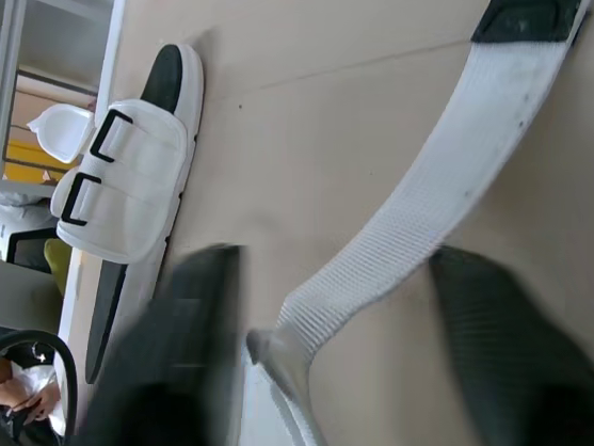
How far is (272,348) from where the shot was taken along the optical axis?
0.092 m

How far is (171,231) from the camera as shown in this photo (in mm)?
288

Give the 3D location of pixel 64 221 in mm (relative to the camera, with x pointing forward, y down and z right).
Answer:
(249, -1, -140)

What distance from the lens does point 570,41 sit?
0.088 metres

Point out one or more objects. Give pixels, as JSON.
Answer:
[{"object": "strap", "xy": [451, 182]}]

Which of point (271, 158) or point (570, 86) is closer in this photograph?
point (570, 86)

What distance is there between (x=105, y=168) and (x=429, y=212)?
0.223 m

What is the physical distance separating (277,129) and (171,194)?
4.43 inches

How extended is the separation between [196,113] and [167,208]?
0.065m

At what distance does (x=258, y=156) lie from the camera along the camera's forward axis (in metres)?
0.207

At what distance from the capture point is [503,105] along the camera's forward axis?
0.304 ft

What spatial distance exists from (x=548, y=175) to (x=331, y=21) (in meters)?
0.118

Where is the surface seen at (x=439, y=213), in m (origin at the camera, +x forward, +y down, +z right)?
(0.090, -0.002, 0.031)

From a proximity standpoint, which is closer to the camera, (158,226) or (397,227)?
(397,227)

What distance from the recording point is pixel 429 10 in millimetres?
126

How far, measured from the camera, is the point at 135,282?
0.287 meters

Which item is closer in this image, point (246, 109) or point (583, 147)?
point (583, 147)

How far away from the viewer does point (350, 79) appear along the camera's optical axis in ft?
0.508
